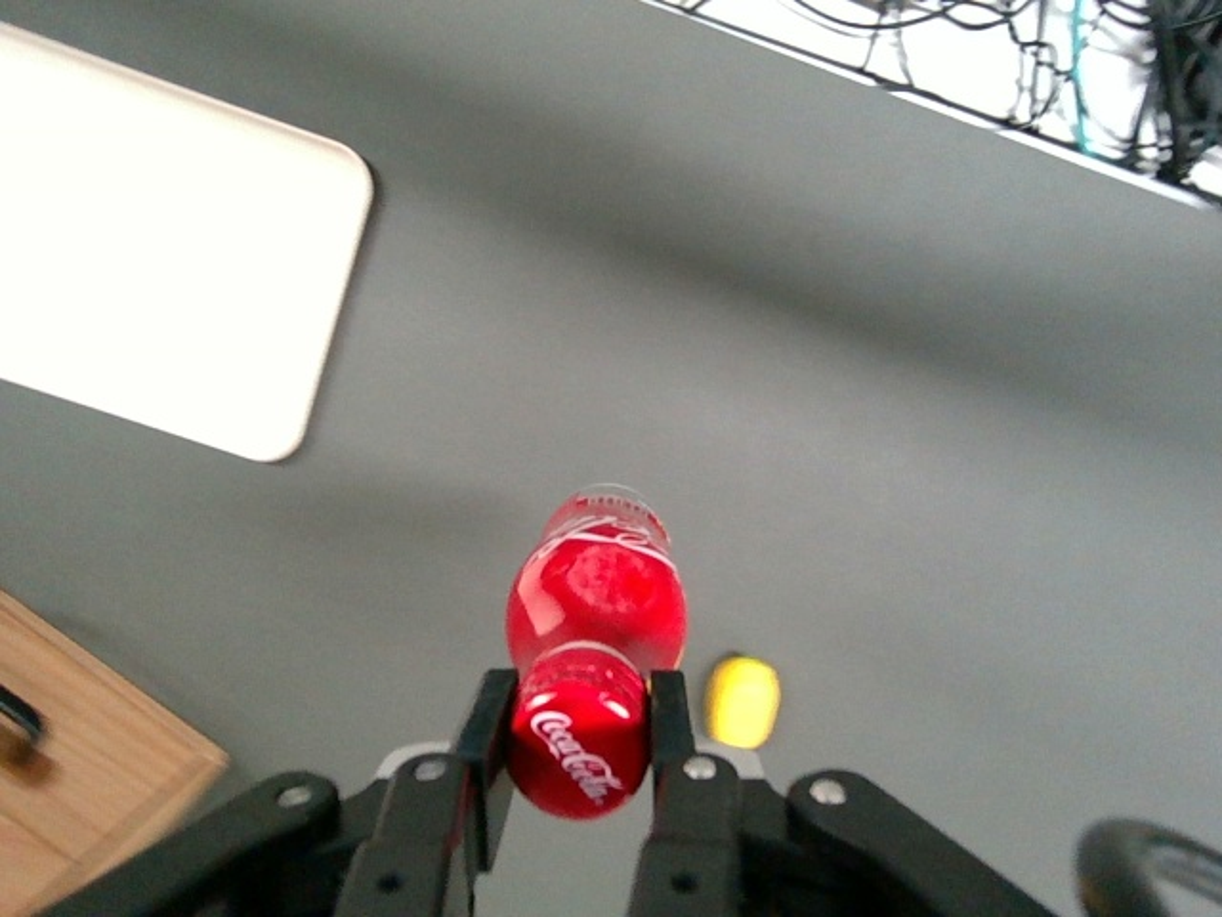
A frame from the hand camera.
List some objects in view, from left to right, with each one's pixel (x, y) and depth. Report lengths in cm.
wooden box: [111, 772], 55.1 cm
white tray: [174, 260], 59.3 cm
yellow foam object: [743, 694], 60.9 cm

